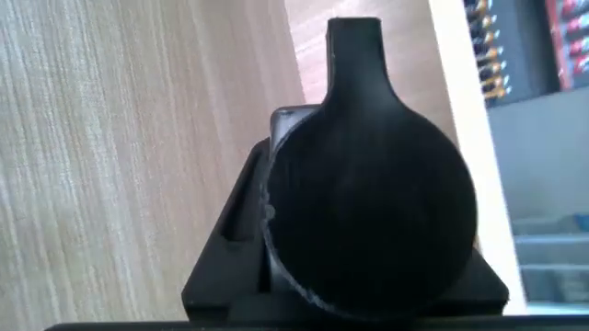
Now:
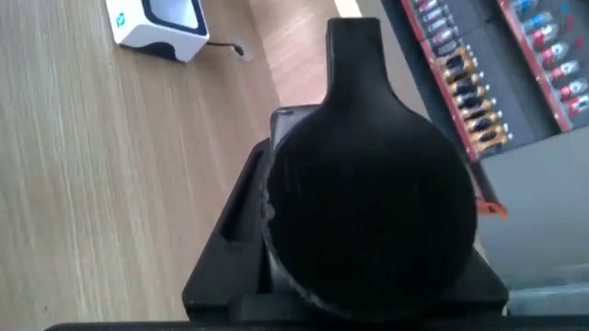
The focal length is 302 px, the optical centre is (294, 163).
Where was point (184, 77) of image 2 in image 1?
out of view
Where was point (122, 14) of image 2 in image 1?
out of view
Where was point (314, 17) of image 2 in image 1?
out of view
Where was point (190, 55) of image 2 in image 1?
out of view
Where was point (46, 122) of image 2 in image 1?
out of view
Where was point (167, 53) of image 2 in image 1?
out of view
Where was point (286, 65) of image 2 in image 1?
out of view
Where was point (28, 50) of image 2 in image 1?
out of view
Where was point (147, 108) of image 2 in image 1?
out of view
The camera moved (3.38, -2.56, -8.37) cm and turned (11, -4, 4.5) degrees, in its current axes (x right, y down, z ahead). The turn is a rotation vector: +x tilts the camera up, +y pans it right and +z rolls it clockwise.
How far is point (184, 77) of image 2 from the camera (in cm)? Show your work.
Match in image 1: out of view, so can't triangulate
Depth ≈ 48.2 cm
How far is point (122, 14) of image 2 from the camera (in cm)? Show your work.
Match in image 1: out of view, so can't triangulate
Depth ≈ 39.1 cm
